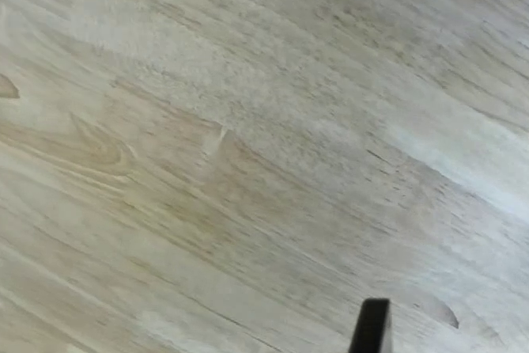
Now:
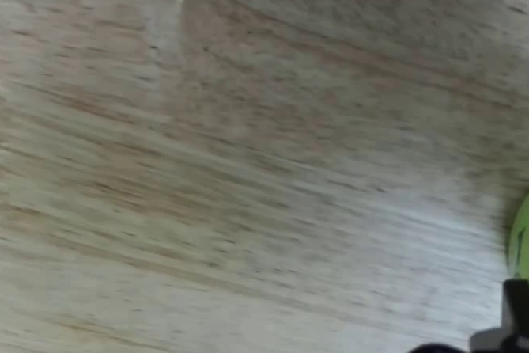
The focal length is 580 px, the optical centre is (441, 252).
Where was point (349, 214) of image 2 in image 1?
[276, 246]
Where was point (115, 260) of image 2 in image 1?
[163, 238]
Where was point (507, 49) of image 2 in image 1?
[360, 194]
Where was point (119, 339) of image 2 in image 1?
[156, 275]
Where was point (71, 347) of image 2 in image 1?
[132, 272]
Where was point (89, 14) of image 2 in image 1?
[179, 133]
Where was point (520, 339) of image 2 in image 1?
on the gripper
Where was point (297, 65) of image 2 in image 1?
[265, 176]
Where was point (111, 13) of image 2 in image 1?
[189, 135]
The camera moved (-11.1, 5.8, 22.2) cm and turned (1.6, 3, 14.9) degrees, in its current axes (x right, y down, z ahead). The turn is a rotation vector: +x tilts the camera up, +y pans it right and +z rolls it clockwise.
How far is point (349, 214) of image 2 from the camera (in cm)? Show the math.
In image 1: (276, 246)
Lens distortion: small
With the camera's turn undone = (276, 246) rotated by (-1.6, -3, -14.9) degrees = (249, 309)
Disparity in x = 249 − 349 = -100 px
Pixels from centre = 249 − 441 = -192 px
Depth = (focal length × move right − pixels from centre × move ahead) ÷ disparity = (580 × (-11.1) − (-192) × 22.2) ÷ (-100) = (-6438 − (-4262.4)) ÷ (-100) = -2175.6 ÷ (-100) = 21.8 cm
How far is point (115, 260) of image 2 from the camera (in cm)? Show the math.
In image 1: (163, 238)
Lens distortion: small
With the camera's turn undone = (163, 238) rotated by (-1.6, -3, -14.9) degrees = (133, 332)
Disparity in y = 332 − 260 = 72 px
Pixels from centre = 332 − 252 = 80 px
Depth = (focal length × move down − pixels from centre × move ahead) ÷ disparity = (580 × 5.8 − 80 × 22.2) ÷ 72 = (3364 − 1776) ÷ 72 = 1588 ÷ 72 = 22.1 cm
